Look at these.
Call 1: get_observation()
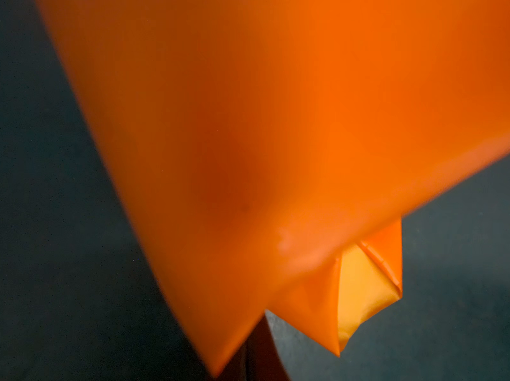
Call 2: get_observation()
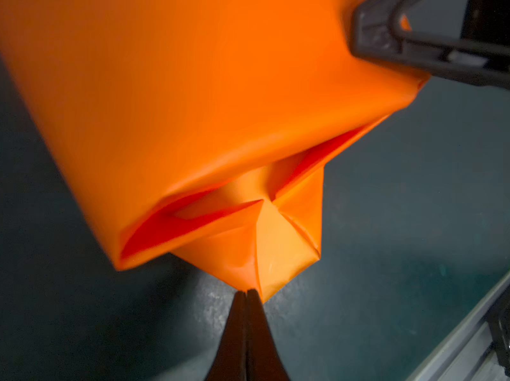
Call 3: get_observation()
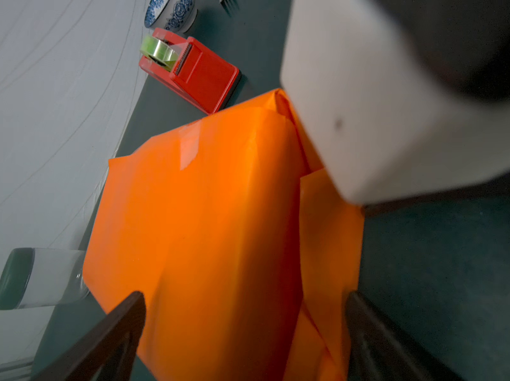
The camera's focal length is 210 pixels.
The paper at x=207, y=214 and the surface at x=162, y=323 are 56 millimetres apart.
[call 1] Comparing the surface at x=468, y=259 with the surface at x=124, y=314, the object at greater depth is the surface at x=468, y=259.
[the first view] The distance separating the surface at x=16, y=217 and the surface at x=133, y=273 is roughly 43 millimetres.
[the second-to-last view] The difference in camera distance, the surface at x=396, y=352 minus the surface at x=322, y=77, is 114 millimetres.
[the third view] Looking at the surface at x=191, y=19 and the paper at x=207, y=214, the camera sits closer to the paper at x=207, y=214.
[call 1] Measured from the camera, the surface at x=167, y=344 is 84 millimetres away.
